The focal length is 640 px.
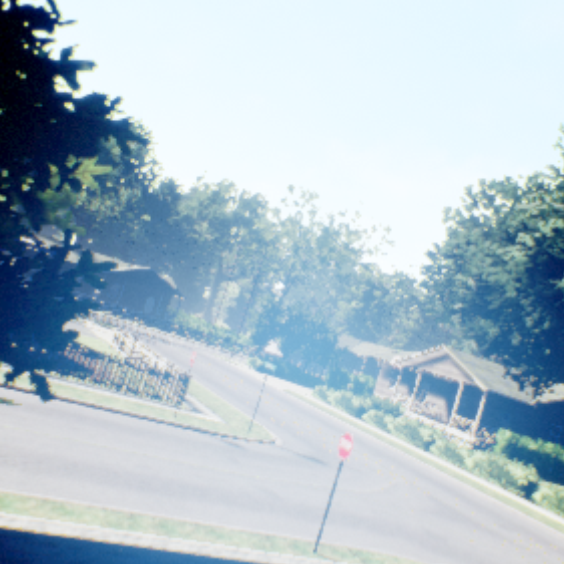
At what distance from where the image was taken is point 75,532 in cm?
787

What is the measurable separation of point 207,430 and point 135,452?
554 cm

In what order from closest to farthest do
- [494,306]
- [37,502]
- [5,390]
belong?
[37,502], [5,390], [494,306]

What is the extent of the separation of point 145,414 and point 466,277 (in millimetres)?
20574

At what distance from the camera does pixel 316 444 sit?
85.4ft

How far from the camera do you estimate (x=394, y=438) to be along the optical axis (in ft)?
120

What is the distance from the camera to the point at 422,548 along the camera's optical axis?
15056 mm

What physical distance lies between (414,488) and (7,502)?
16.1 m

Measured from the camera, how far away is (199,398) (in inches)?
1103

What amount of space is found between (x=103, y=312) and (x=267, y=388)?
105 ft

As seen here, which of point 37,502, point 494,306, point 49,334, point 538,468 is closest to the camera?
point 49,334

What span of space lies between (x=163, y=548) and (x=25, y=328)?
165 inches

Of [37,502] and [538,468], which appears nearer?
[37,502]

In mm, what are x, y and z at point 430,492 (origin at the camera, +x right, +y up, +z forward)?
(5396, -7665, 23065)

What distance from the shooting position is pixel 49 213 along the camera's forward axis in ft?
25.3

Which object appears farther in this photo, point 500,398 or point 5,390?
point 500,398

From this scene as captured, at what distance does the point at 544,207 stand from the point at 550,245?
3.16m

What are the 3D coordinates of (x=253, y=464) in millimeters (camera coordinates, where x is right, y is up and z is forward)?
(-786, -5310, 18625)

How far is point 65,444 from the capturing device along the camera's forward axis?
14.6m

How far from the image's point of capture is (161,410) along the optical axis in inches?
873

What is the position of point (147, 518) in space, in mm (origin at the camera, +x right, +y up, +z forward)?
(-2301, -4104, 11196)

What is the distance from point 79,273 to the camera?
22.4 ft

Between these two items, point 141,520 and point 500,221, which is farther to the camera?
point 500,221
